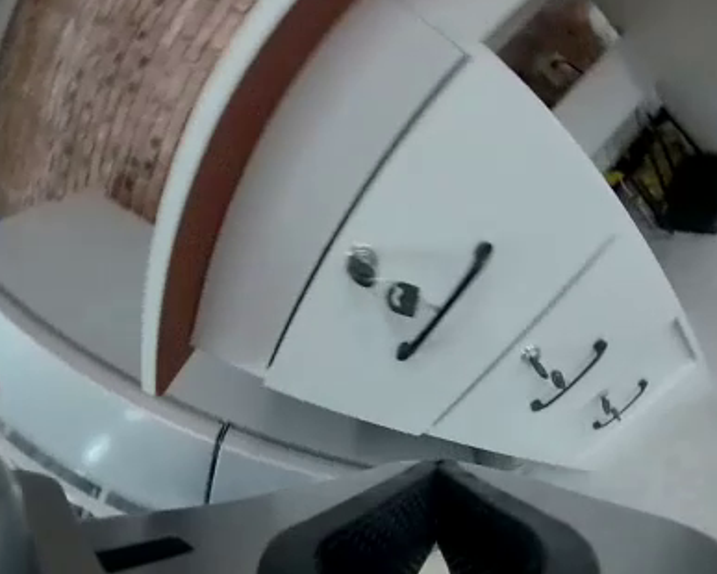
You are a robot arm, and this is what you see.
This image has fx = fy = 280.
Roughly how far is the spot at pixel column 490, row 200 from the spot at pixel column 265, row 445 in the actual scene, in m?
approx. 0.524 m
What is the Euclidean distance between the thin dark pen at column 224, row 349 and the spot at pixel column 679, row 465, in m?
I don't see a thin dark pen.
Which has the lower depth value, the top drawer at column 486, row 200 or the spot at pixel column 195, row 302?
the top drawer at column 486, row 200
